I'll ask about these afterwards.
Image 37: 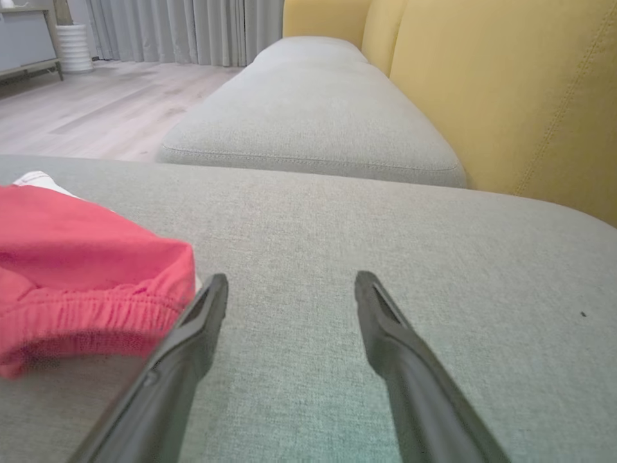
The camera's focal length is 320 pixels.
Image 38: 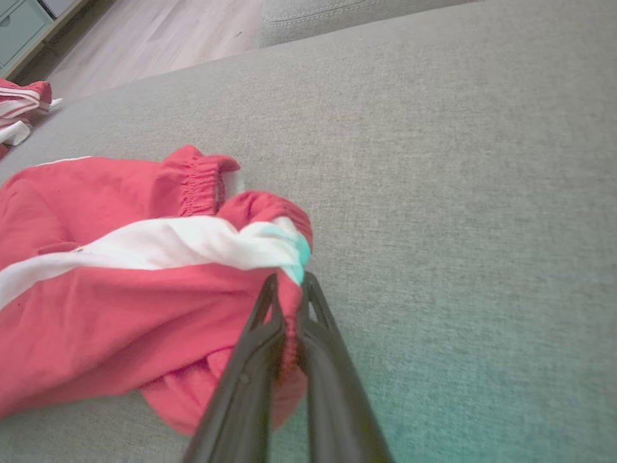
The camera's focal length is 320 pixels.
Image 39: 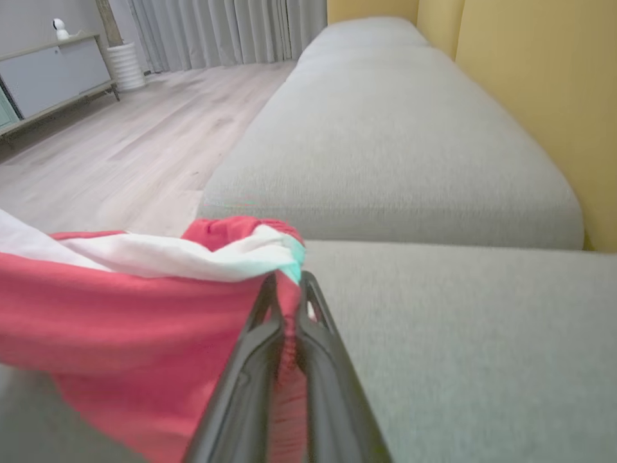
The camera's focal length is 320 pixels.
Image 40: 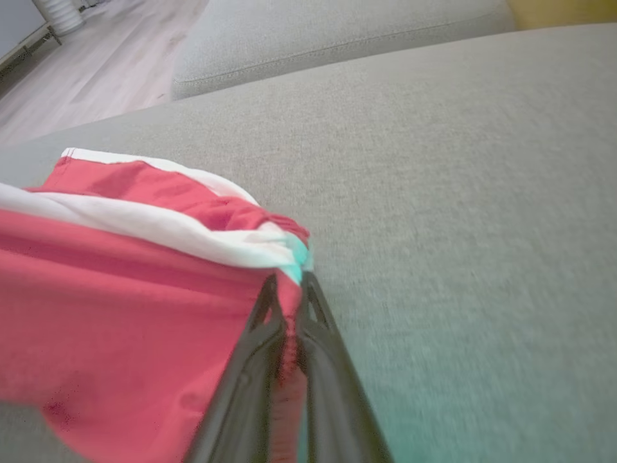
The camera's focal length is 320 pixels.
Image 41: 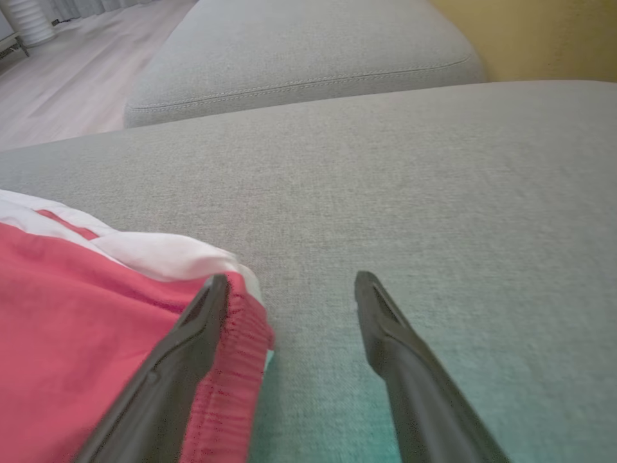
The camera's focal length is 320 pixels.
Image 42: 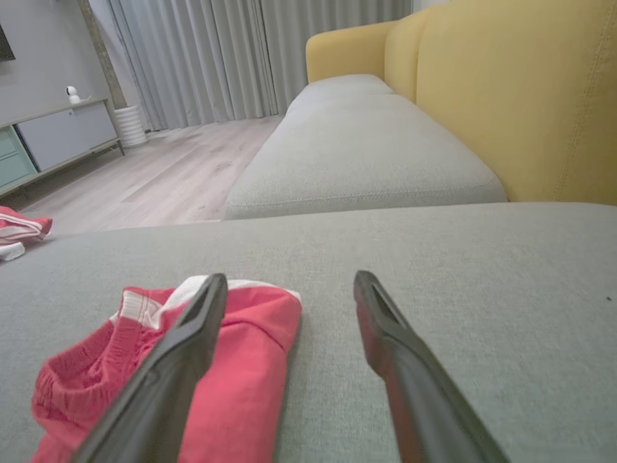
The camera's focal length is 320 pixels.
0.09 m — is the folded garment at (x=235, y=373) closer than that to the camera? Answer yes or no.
no
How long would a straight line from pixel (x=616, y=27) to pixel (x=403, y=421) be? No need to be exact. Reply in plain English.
That's roughly 0.6 m.
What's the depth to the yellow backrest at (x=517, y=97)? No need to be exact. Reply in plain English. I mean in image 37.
Its depth is about 0.5 m.
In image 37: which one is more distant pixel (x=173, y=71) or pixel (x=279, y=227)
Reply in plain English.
pixel (x=173, y=71)
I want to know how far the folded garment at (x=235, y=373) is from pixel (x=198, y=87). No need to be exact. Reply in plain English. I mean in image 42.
Estimated: 4.1 m.
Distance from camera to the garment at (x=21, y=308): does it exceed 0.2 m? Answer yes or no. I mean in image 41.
no
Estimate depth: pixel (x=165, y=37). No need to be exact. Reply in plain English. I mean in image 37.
3.3 m.
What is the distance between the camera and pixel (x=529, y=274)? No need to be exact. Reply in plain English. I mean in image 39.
Roughly 0.3 m from the viewpoint.
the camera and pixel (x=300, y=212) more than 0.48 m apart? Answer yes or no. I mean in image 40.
no
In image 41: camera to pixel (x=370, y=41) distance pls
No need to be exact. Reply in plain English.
Maybe 0.5 m.
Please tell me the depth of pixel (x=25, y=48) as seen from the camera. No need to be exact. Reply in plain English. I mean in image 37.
2.1 m.
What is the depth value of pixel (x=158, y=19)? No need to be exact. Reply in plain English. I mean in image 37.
Its depth is about 3.3 m.
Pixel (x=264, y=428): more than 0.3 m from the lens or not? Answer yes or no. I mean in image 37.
no
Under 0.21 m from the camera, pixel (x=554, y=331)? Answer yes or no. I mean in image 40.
yes
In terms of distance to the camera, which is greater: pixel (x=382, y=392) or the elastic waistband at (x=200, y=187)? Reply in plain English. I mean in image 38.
That would be the elastic waistband at (x=200, y=187).
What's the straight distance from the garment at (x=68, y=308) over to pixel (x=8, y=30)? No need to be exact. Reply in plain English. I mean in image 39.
My estimate is 3.1 m.
